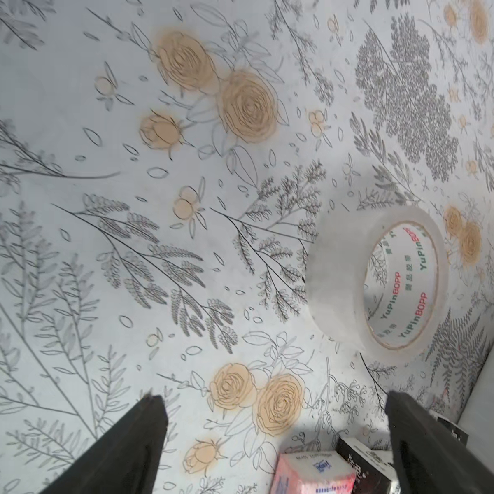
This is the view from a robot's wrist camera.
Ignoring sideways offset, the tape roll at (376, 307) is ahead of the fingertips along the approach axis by 4.9 in.
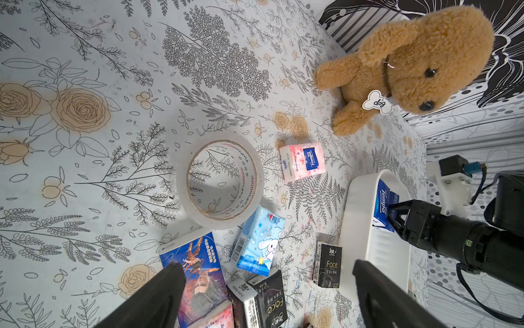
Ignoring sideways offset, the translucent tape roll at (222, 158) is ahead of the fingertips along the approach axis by 6.3 in.
